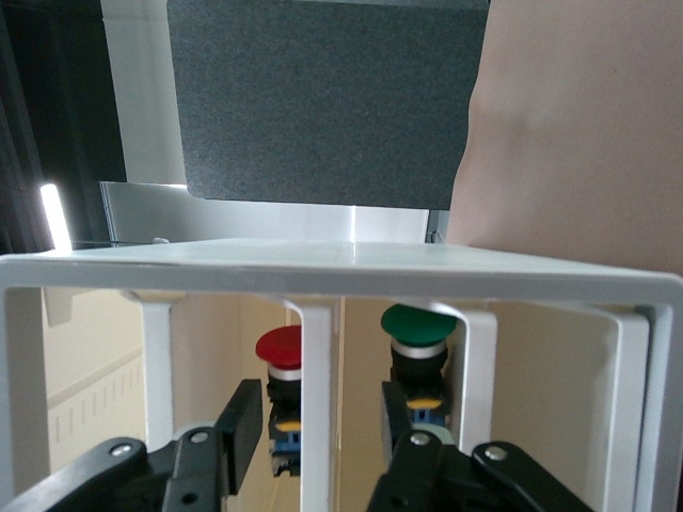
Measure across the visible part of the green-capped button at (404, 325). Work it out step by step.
True size ~ 3.4 cm
Endpoints: (381, 320), (448, 335)
Size in pixels = sqrt((448 - 381)**2 + (335 - 320)**2) = 69 px
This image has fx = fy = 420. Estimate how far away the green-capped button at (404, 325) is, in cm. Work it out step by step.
Depth = focal length * true size / size in pixels = 420 * 3.4 / 69 = 20.7 cm
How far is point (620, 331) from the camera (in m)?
0.172
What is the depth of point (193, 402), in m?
0.193
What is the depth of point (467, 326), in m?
0.166
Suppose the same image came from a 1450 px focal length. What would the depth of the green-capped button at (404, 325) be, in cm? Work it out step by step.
Depth = focal length * true size / size in pixels = 1450 * 3.4 / 69 = 71.4 cm
